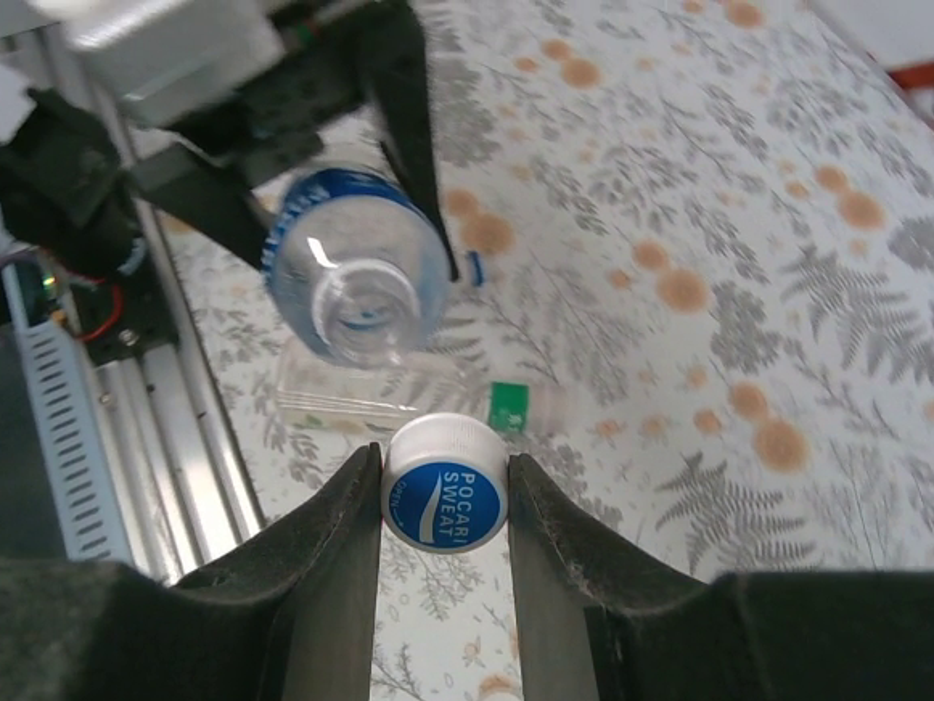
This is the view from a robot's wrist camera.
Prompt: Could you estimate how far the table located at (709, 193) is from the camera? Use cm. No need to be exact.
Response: 57 centimeters

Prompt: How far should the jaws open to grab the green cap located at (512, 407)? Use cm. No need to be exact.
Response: 4 centimeters

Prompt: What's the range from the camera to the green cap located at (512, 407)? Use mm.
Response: 443 millimeters

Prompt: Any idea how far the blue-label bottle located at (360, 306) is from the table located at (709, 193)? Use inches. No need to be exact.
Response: 19 inches

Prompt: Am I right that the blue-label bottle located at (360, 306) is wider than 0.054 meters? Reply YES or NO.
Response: YES

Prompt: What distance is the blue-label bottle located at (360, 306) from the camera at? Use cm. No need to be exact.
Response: 19 centimeters

